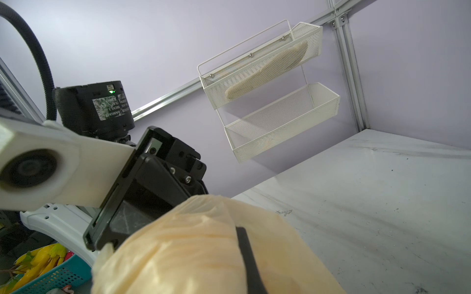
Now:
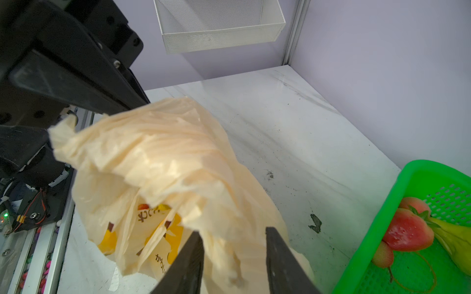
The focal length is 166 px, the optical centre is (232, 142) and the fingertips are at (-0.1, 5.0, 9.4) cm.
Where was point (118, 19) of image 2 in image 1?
[187, 152]
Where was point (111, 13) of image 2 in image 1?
[182, 149]
